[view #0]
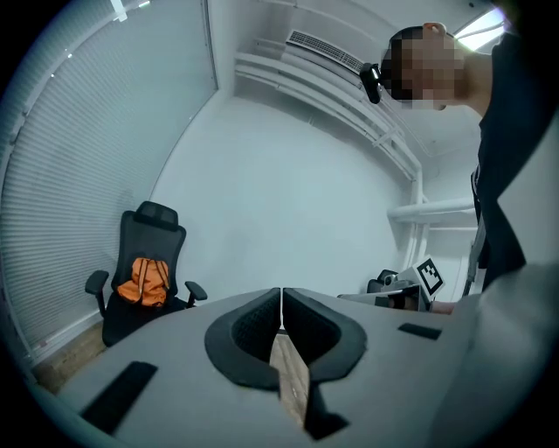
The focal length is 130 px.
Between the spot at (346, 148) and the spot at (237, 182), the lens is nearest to the spot at (237, 182).
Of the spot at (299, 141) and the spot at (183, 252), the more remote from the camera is the spot at (299, 141).
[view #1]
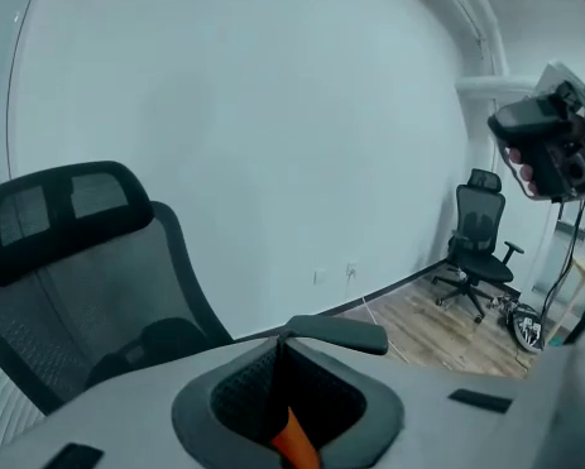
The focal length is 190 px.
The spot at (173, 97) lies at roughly 1.7ft from the camera.
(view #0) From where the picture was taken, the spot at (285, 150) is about 4.8ft away.
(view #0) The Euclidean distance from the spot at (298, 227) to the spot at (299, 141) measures 3.6ft.
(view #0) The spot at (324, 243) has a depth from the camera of 4.9ft.
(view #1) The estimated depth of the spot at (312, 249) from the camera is 3.4ft.
